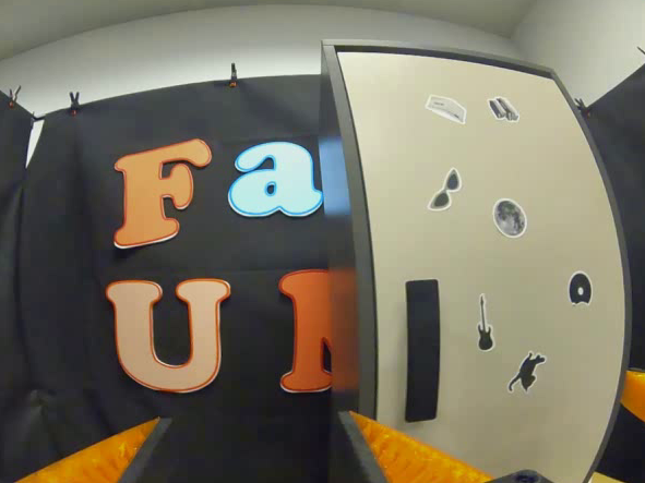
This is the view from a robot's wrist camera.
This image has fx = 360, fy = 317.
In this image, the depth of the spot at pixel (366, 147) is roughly 36.1 cm.
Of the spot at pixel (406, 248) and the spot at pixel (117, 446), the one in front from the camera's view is the spot at pixel (117, 446).
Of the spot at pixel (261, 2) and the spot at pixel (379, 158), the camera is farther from the spot at pixel (261, 2).
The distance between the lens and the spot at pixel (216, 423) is 66.8 cm.
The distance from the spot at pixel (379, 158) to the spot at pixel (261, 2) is 199.1 cm.
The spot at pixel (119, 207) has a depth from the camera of 77.4 cm.
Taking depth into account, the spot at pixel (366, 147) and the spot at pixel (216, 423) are 71.7 cm apart.
